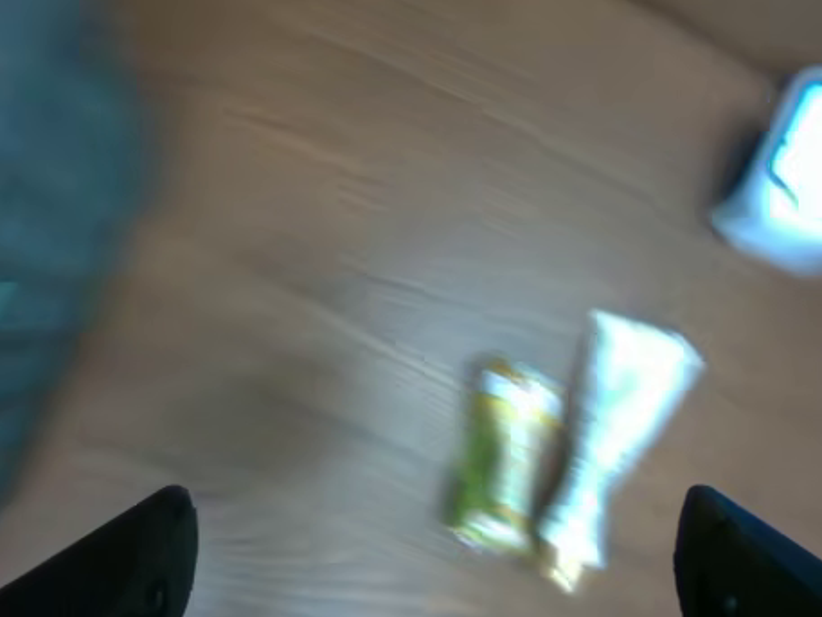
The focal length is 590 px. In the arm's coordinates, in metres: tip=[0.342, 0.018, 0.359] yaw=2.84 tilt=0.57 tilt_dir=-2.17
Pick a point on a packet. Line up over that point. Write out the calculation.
Packet: at (500, 456)
Spot straight below the gripper: (339, 397)
Error right in the picture ≈ 0.116 m
Error up in the picture ≈ -0.040 m
Picture right, in the arm's axes = (cos(yaw), sin(yaw)) = (cos(2.84), sin(2.84)) = (-0.955, 0.297)
Picture up, in the arm's axes = (-sin(yaw), cos(yaw)) = (-0.297, -0.955)
Move = error right × picture right + error up × picture up = 0.116 × (-0.955, 0.297) + (-0.040) × (-0.297, -0.955) = (-0.099, 0.073) m
Goal = tip + move = (0.342, 0.018) + (-0.099, 0.073) = (0.243, 0.091) m
Distance to move = √((-0.099)² + 0.073²) = 0.123 m
Lined up to begin with (within 0.02 m)? 0.123 ≥ 0.02, so no
